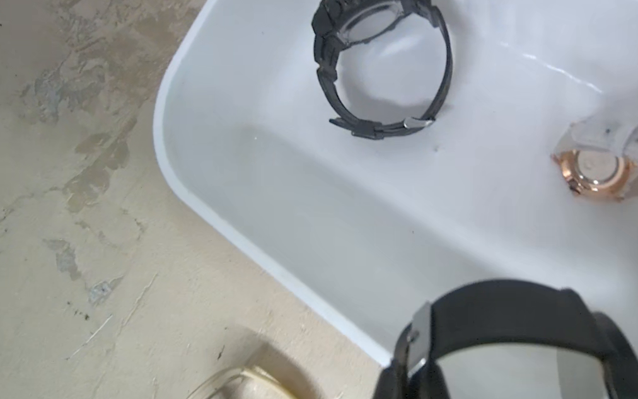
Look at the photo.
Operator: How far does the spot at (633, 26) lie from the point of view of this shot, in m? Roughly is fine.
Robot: About 0.15 m from the camera.
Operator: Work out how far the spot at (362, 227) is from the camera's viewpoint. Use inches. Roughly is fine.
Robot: 10 in or so.
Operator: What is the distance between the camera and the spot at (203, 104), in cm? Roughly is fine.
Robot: Maybe 25 cm.
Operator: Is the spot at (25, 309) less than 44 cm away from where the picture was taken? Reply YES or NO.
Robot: YES
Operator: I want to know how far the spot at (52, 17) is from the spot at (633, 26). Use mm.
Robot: Around 418 mm.
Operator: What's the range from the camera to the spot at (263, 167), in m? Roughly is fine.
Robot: That's 0.27 m.
